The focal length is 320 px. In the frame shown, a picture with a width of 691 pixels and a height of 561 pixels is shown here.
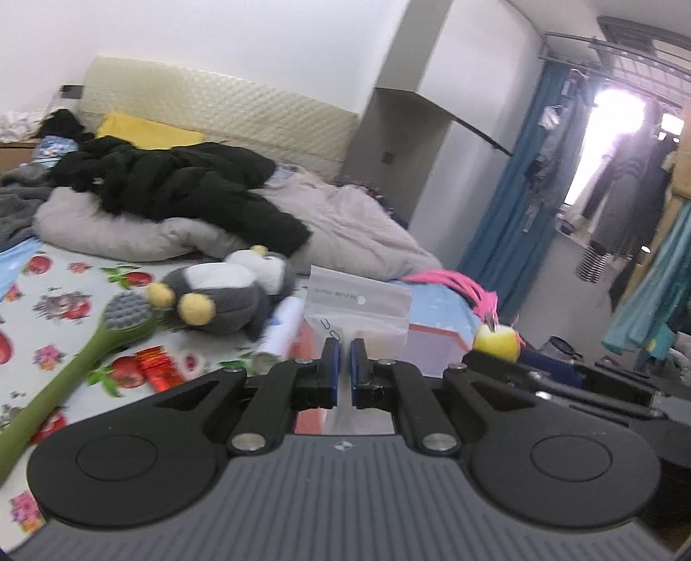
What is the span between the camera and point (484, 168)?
2205mm

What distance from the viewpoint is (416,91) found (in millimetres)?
1657

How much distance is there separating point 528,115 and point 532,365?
2.676 metres

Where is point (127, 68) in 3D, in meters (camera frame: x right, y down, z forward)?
(-1.274, -1.183, 1.277)

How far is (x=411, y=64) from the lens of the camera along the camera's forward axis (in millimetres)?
1688

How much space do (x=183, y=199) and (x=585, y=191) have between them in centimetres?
185.8

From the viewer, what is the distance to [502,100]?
6.248 ft

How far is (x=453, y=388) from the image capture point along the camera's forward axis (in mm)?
86

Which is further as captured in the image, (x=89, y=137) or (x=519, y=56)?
(x=519, y=56)

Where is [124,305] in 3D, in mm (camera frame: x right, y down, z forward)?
(-369, 59, 444)

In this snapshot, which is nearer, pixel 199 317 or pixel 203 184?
pixel 199 317

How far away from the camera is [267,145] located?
6.224 feet

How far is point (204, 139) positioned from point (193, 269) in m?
1.523

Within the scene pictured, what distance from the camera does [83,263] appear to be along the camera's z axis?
0.535m

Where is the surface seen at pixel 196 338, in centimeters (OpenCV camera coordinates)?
(-26.5, 12.0, 52.3)

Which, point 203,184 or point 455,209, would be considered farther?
point 455,209

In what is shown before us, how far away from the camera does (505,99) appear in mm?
1911

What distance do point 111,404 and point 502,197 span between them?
2.692 m

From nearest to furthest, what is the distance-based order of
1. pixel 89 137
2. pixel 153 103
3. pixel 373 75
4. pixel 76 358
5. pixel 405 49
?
pixel 76 358 → pixel 89 137 → pixel 153 103 → pixel 405 49 → pixel 373 75

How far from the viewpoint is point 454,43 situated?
1550 mm

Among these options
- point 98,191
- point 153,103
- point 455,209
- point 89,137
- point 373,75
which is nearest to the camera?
point 98,191

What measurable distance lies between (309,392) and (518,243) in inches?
97.42

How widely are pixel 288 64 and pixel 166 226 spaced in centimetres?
163.9
